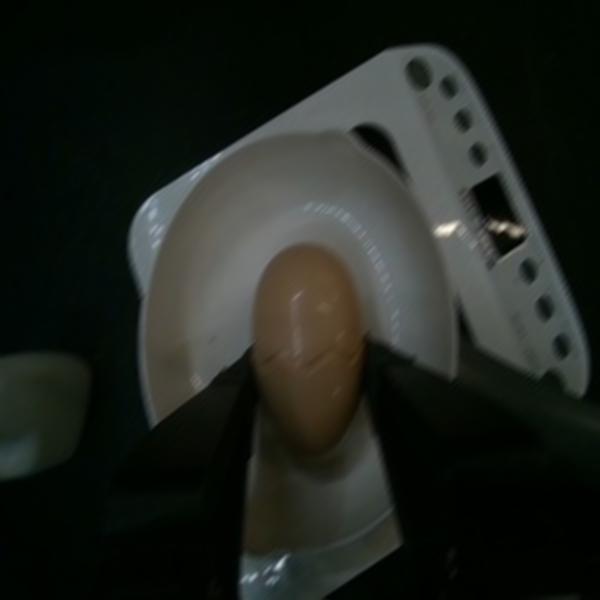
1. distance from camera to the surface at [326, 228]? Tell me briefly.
Roughly 15.5cm.
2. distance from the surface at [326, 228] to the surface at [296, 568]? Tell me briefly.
About 11.0cm, straight-line.
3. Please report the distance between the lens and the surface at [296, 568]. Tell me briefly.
About 15.7cm.
